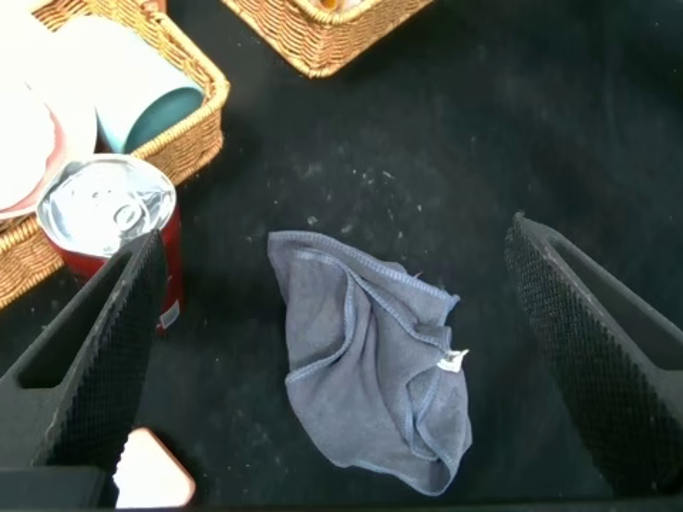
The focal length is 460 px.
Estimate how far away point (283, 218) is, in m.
0.377
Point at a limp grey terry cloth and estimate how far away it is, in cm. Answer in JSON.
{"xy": [374, 381], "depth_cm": 30.7}
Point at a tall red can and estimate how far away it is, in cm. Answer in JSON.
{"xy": [110, 198], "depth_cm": 20.2}
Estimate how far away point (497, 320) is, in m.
0.381
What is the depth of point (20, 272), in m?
0.296
